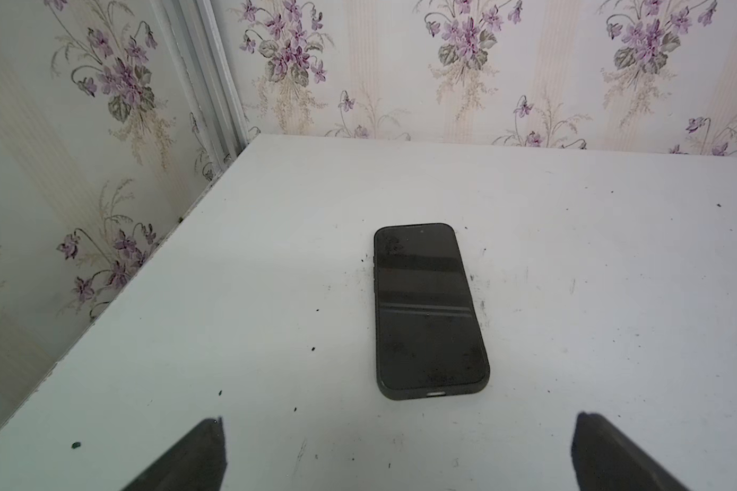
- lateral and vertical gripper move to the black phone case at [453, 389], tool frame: Right 1.4 in; down 3.8 in.
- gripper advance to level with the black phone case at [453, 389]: 3.9 in.
